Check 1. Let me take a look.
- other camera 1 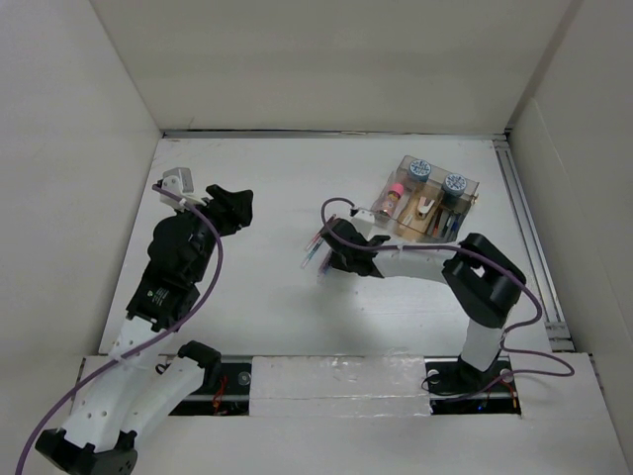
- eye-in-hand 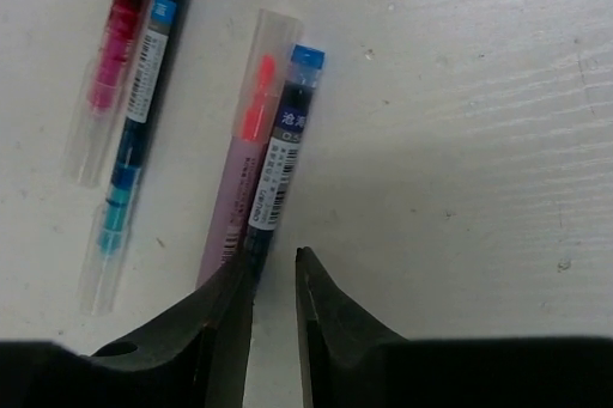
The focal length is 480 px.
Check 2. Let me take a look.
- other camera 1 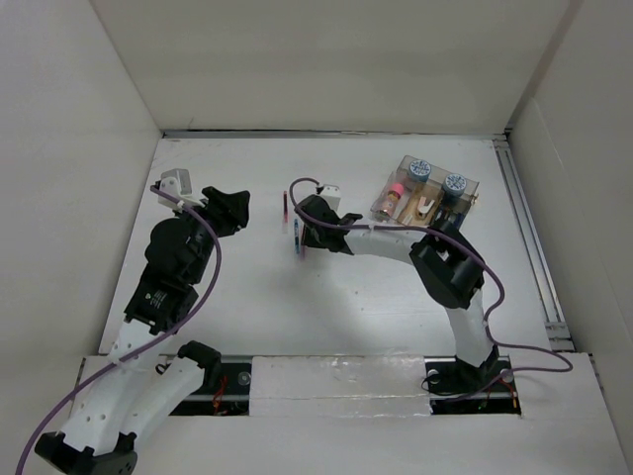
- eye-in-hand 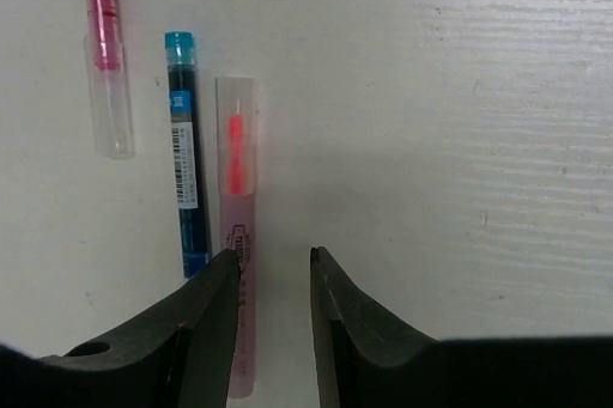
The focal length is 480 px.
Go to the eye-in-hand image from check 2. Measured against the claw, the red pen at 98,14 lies left.
